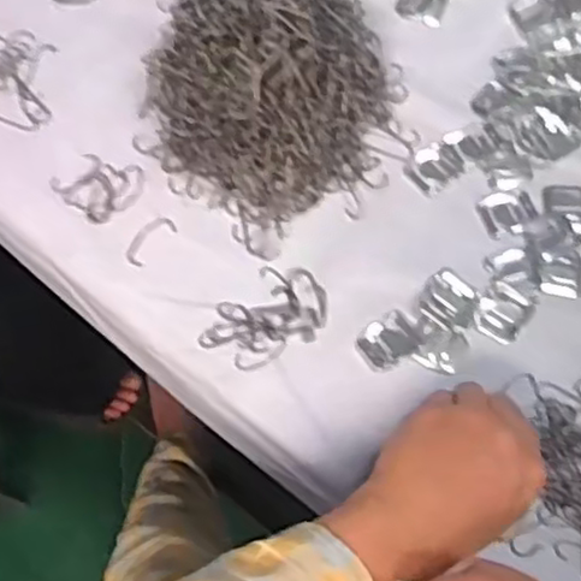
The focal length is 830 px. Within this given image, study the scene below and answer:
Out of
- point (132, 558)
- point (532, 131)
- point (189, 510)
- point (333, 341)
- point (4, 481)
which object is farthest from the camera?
point (4, 481)

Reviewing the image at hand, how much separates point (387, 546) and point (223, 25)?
0.33m

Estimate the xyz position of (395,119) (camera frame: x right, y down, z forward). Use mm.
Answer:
(74, -121, 600)

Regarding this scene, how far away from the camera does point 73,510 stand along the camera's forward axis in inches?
49.71

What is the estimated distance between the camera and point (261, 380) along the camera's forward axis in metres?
0.52

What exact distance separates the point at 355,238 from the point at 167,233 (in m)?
0.13

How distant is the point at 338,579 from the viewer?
1.223 ft

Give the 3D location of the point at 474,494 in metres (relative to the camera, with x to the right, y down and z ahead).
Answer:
(0.092, 0.102, 0.412)

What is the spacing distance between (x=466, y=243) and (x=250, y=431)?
0.623ft

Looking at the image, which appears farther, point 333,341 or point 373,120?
point 373,120

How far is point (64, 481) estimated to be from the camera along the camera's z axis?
4.112ft

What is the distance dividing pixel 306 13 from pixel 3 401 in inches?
33.51

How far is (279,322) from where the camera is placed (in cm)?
53.7

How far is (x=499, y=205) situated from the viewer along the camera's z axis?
567 mm

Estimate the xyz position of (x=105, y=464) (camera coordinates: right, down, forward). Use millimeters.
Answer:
(-287, 270, 1275)

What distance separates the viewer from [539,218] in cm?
56.5

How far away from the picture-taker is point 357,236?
56.1 centimetres

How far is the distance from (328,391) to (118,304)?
150 mm

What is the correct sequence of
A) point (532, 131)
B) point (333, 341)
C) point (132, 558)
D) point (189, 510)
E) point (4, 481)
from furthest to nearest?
point (4, 481)
point (189, 510)
point (132, 558)
point (532, 131)
point (333, 341)

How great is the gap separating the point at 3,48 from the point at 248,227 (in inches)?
9.30

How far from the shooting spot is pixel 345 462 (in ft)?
1.66

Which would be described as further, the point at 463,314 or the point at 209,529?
the point at 209,529
